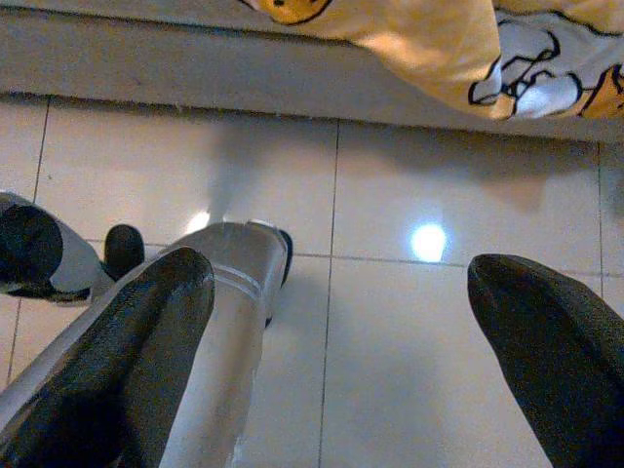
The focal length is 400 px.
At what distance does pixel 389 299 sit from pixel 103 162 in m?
0.542

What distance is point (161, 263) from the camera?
0.091 m

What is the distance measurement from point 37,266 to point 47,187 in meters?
0.364

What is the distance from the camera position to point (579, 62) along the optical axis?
18.52 inches

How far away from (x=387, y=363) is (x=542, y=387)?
2.063 ft

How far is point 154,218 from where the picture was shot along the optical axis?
675 mm

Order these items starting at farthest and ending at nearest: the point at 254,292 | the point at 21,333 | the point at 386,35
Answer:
the point at 21,333 > the point at 386,35 > the point at 254,292

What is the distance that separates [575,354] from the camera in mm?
67

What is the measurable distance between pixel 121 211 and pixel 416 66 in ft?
1.698

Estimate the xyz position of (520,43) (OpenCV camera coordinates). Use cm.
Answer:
(24.6, -22.0, 45.6)

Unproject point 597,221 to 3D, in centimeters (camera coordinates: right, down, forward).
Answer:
(52.1, -1.9, 70.9)

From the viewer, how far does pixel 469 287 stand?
0.105 meters

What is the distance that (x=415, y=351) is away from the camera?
67.3cm

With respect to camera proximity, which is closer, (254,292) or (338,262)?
(254,292)

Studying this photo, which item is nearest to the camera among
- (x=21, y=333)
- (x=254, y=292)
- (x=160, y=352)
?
(x=160, y=352)

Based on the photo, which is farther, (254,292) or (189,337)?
(254,292)

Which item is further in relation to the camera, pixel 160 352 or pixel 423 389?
pixel 423 389

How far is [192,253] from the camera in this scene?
0.100m

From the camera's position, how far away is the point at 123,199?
675 mm

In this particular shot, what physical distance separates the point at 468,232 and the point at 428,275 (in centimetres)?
10.5

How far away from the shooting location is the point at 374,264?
68.2cm

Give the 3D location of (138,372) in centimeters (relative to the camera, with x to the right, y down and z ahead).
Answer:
(-2.7, 2.3, 6.4)

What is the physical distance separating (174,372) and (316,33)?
0.442 m
